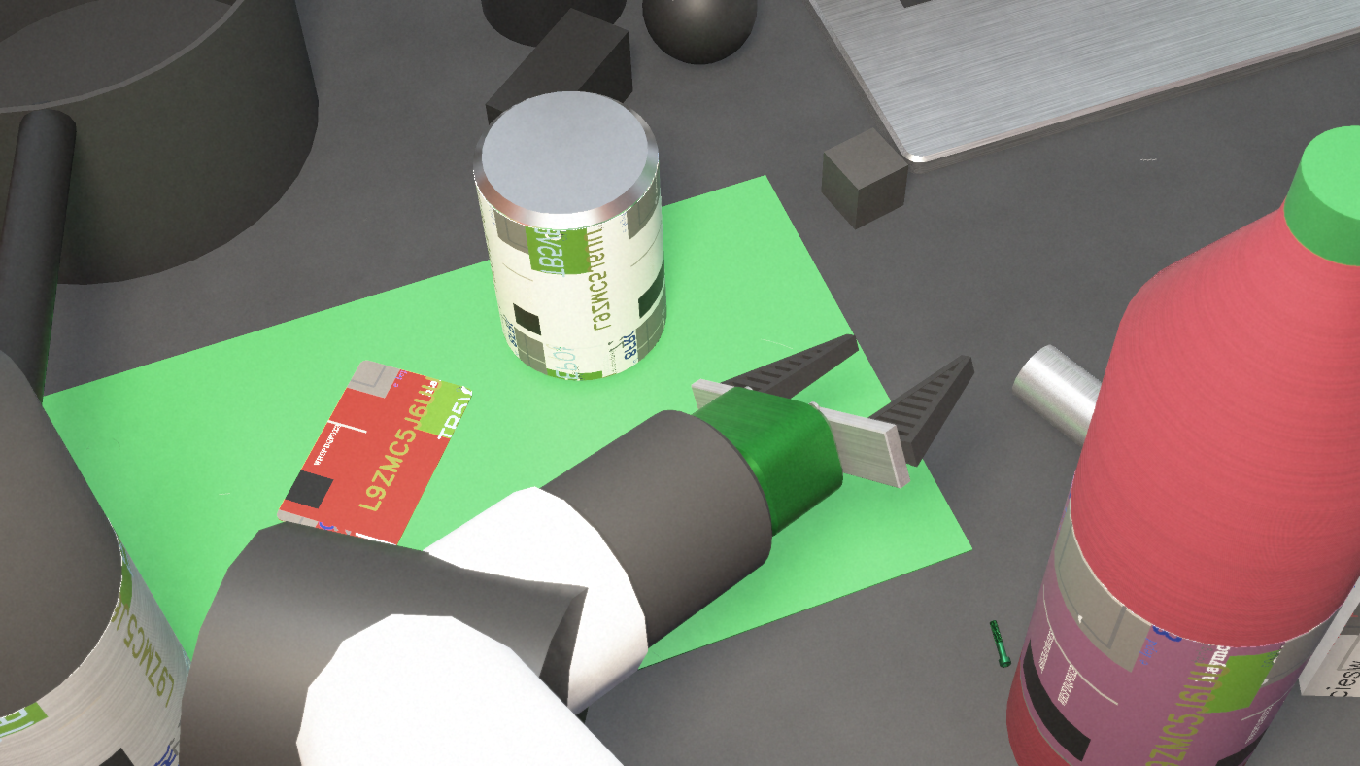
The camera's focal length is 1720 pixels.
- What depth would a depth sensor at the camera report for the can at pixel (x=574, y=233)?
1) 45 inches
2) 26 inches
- 2
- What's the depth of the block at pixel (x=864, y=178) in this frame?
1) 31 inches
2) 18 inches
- 1
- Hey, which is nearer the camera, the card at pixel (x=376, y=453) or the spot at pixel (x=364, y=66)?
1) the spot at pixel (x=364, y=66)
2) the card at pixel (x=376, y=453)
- 2
